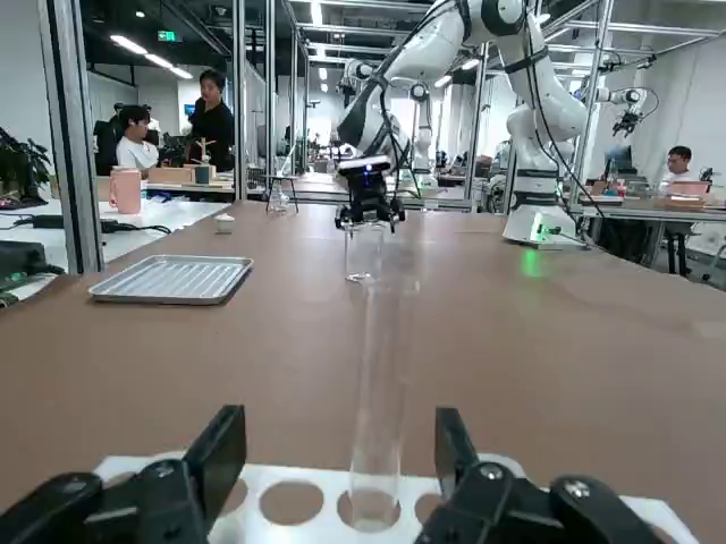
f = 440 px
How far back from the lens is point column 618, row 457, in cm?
34.6 cm

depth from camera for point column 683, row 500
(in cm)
30.5 cm

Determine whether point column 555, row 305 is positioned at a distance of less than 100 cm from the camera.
yes

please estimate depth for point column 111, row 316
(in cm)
56.9 cm

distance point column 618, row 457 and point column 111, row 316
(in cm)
58.3 cm

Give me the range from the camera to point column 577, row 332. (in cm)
60.3 cm

